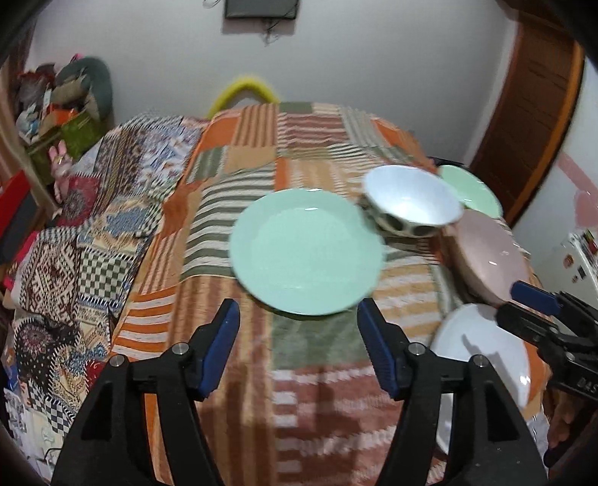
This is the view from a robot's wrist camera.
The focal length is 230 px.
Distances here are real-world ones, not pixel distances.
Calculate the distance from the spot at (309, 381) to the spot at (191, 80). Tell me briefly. Estimated: 153.5 centimetres.
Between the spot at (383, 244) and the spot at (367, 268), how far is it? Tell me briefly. Somewhere around 4.7 centimetres.
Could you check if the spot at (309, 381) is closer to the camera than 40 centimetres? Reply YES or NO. YES
